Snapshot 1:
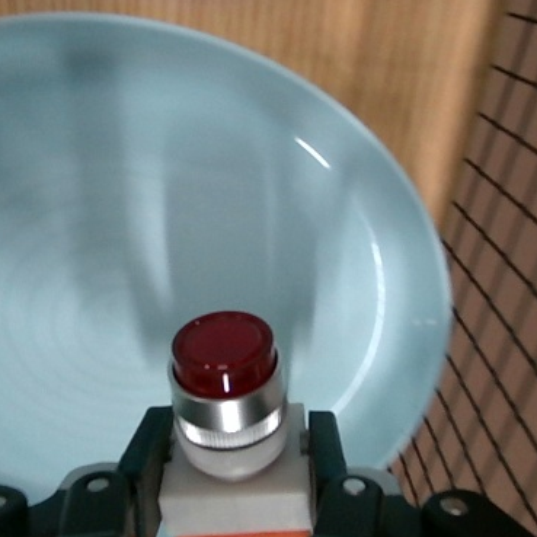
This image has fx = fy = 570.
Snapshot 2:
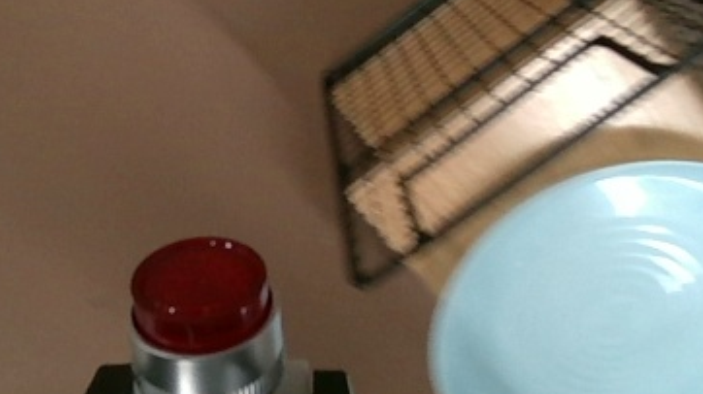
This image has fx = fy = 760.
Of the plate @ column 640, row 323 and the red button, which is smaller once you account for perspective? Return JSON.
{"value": "red button"}
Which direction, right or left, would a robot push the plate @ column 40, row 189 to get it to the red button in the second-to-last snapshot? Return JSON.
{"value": "right"}
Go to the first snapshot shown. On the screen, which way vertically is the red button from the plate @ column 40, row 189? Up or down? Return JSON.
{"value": "down"}
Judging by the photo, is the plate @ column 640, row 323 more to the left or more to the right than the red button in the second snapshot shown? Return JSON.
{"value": "right"}
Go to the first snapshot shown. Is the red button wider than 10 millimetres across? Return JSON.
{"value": true}
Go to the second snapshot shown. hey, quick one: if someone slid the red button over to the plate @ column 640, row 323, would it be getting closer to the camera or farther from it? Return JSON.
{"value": "farther"}
